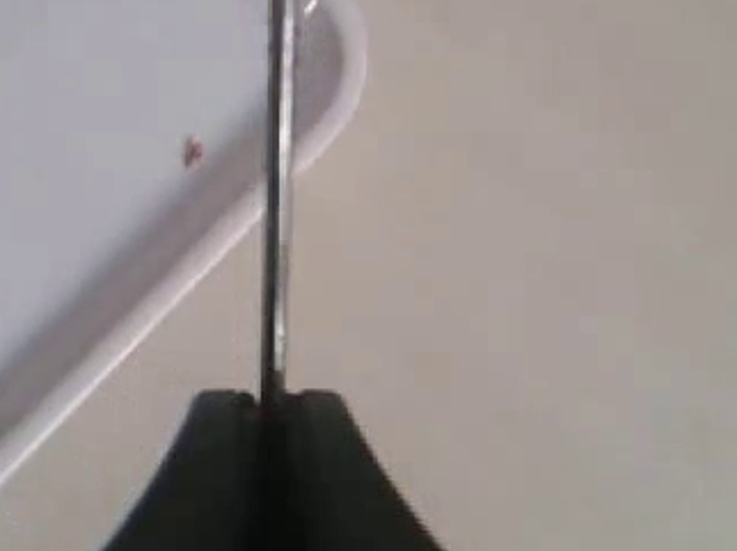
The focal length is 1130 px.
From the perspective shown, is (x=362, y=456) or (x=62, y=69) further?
(x=62, y=69)

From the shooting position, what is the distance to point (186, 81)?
0.267 meters

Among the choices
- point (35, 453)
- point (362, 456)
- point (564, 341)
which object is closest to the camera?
point (362, 456)

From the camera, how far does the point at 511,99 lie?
0.277 metres

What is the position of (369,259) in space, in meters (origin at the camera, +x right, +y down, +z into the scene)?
(0.000, -0.004, 0.268)

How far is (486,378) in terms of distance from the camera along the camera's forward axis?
26.8cm

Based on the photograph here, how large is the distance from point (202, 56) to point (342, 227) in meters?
0.054

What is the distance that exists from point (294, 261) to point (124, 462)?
0.195 ft

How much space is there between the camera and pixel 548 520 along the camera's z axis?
0.872 feet

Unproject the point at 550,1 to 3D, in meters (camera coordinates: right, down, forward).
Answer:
(0.045, -0.069, 0.282)

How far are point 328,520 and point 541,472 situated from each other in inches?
7.17

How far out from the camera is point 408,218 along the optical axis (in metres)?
0.270

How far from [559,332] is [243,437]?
0.176 metres

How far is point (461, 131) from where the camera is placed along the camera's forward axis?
27.4 cm

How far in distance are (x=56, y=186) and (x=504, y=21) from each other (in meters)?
0.117

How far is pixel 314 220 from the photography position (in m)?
0.267

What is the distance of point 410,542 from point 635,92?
21.2 cm

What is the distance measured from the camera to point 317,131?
0.264 metres

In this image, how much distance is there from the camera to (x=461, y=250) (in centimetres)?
27.1

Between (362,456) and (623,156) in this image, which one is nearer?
(362,456)

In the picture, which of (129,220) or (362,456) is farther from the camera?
(129,220)

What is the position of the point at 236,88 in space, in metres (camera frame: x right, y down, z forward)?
(-0.032, -0.045, 0.269)

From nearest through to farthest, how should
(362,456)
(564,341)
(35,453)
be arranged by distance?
(362,456), (35,453), (564,341)
